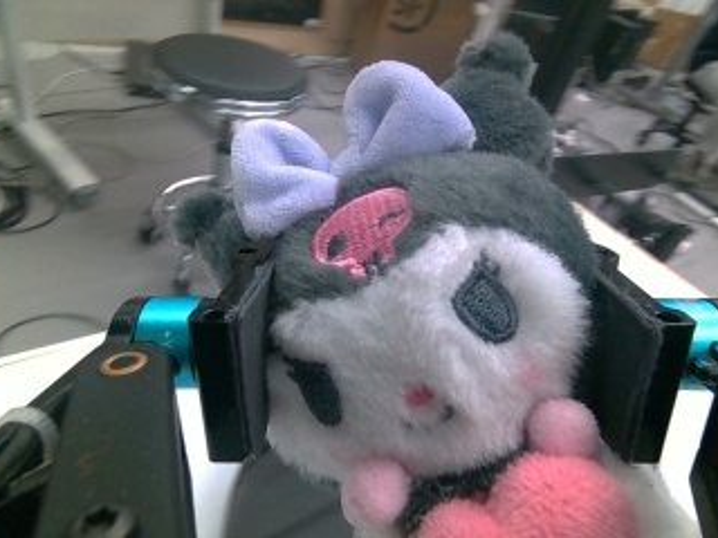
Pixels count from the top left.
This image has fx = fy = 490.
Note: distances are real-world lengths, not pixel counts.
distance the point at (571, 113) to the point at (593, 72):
796 millimeters.
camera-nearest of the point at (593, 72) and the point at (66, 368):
The point at (66, 368).
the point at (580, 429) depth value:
76 millimeters.
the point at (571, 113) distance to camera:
3012 millimeters.
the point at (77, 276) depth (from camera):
1143 millimeters.
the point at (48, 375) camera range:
299 millimeters.
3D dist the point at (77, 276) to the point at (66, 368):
963 millimeters.
